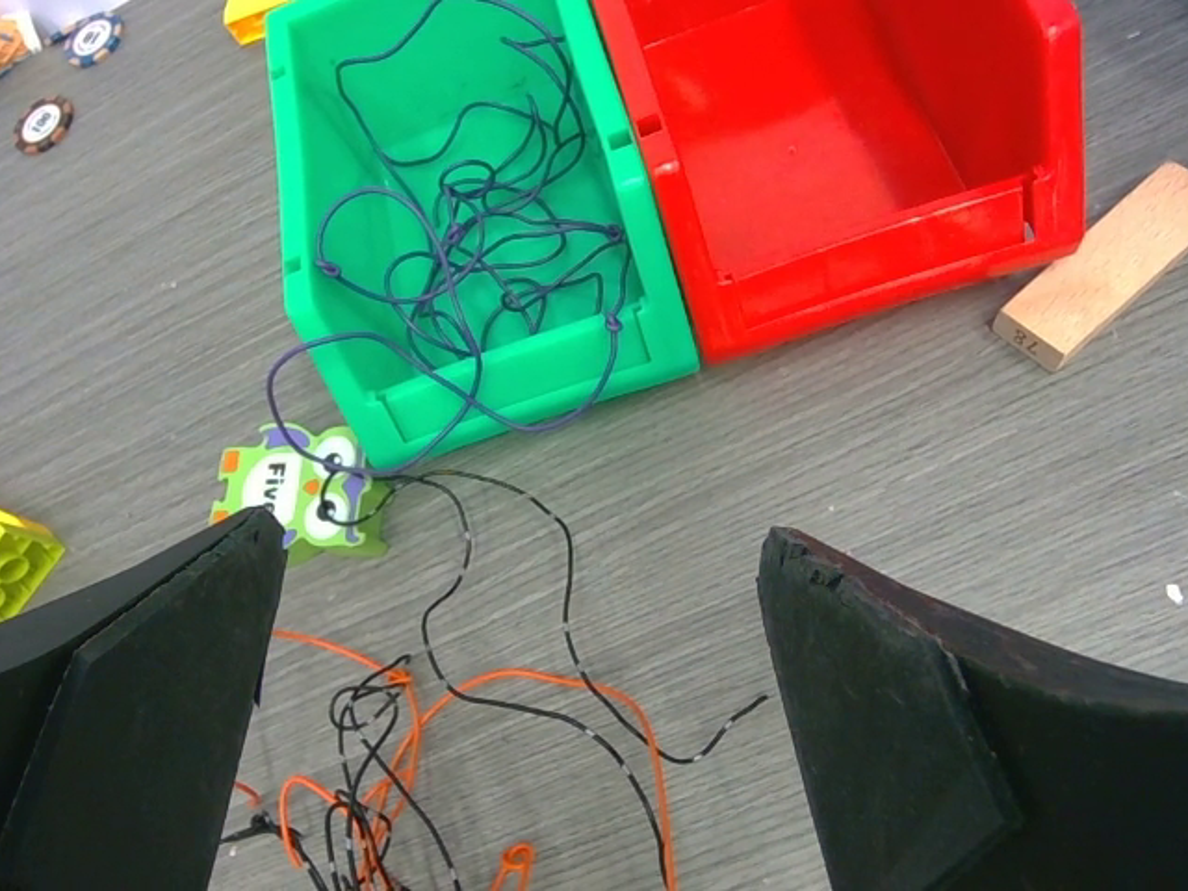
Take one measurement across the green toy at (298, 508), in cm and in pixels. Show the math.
Physical span ≈ 5.2 cm
Edges: (298, 427), (298, 561)
Apparent span = 561 - 427 = 134 px
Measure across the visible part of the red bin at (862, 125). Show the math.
Physical span ≈ 12.0 cm
Edges: (654, 181), (1080, 52)
Apparent span = √((1080 - 654)² + (181 - 52)²) = 445 px
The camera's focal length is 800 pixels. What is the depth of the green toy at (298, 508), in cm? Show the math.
Distance from the camera = focal length × physical span / apparent span = 800 × 5.2 / 134 = 31.0 cm
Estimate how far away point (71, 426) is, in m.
0.376
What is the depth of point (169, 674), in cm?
10.3
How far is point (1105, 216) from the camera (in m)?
0.258
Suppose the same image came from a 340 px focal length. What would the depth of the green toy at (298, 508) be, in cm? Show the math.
Distance from the camera = focal length × physical span / apparent span = 340 × 5.2 / 134 = 13.2 cm
